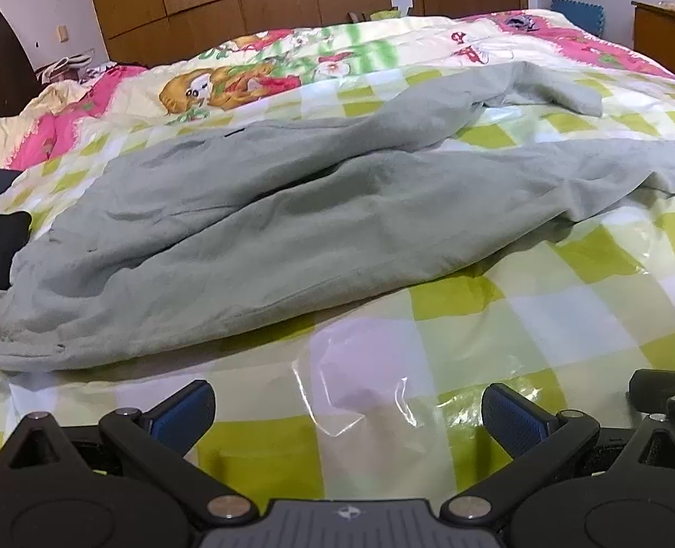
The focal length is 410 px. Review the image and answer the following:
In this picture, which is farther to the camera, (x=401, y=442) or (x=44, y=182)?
(x=44, y=182)

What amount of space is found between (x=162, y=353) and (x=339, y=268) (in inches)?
4.50

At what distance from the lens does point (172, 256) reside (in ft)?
0.891

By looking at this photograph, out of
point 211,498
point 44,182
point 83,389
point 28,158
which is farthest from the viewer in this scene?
point 28,158

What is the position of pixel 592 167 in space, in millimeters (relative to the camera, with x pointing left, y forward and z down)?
(-231, 311, -100)

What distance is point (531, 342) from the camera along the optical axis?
0.179 meters

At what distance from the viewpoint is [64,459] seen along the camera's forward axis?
6.2 centimetres

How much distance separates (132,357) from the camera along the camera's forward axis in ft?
0.667

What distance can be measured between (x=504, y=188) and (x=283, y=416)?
0.253 m

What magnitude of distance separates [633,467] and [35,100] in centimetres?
148.5

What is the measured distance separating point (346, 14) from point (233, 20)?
0.620m

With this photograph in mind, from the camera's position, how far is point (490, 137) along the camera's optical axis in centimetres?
39.4

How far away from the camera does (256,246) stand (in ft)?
0.929

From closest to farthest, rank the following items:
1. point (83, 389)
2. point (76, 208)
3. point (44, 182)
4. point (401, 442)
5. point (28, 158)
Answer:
point (401, 442) < point (83, 389) < point (76, 208) < point (44, 182) < point (28, 158)

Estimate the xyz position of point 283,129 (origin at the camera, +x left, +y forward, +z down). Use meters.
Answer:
(0.058, 0.415, -0.154)

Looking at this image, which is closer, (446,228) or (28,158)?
(446,228)

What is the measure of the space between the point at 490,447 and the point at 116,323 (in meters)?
0.226

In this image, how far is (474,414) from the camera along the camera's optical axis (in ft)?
0.508

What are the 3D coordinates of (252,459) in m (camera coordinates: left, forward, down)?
(0.036, 0.157, 0.078)

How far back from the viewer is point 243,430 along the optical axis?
0.166 metres

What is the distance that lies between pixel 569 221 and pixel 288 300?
21.2 cm

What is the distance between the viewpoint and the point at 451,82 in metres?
0.437

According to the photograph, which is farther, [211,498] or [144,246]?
[144,246]
